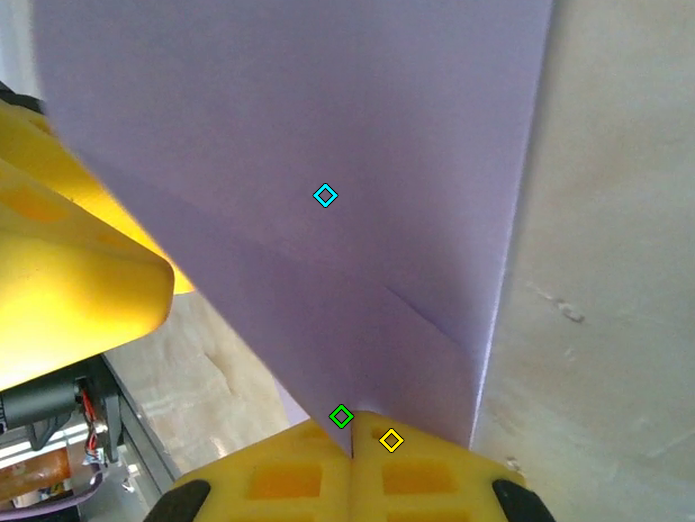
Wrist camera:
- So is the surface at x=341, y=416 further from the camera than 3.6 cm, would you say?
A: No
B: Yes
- B: Yes
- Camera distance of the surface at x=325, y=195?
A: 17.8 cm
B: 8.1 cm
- B: 8.1 cm
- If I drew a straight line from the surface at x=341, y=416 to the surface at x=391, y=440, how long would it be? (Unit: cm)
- 1.2 cm.
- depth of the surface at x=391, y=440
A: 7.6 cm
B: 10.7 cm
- A: 7.6 cm
